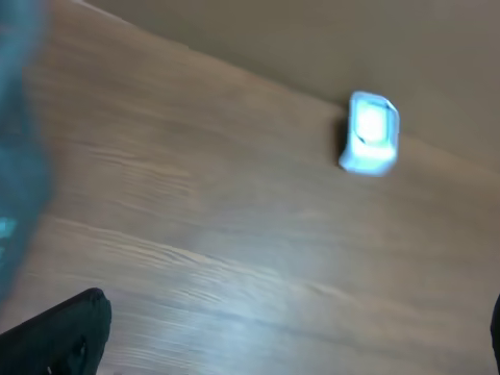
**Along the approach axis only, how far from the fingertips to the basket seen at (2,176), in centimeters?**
approximately 19.1 centimeters

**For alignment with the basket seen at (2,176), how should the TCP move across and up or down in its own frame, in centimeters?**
left 24.7 centimeters, then down 4.5 centimeters

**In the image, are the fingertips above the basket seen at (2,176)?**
no

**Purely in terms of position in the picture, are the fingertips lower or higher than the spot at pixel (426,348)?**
higher

